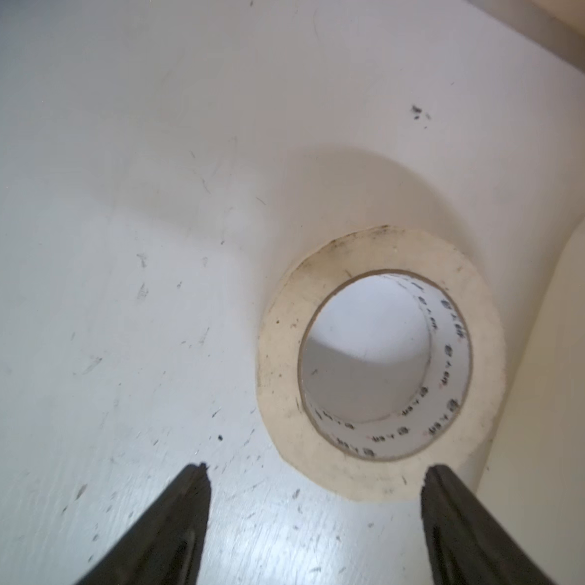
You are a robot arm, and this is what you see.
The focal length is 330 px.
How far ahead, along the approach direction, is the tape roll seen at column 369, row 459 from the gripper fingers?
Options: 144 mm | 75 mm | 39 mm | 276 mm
39 mm
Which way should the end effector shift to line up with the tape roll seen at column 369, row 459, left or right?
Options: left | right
right
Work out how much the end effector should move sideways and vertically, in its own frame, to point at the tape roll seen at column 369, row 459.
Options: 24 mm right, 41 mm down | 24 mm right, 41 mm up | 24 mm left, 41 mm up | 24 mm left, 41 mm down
24 mm right, 41 mm down
